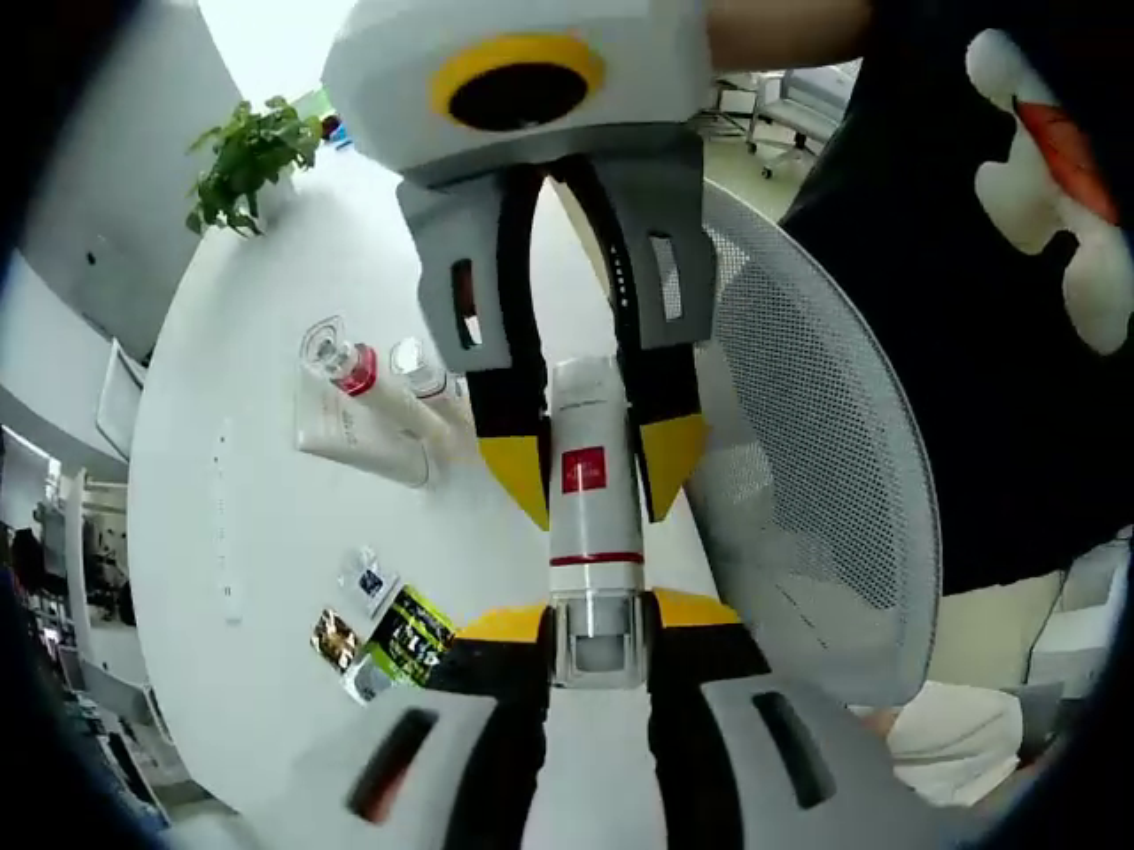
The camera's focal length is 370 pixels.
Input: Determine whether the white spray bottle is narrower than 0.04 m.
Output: yes
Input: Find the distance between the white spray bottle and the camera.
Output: 0.122 m
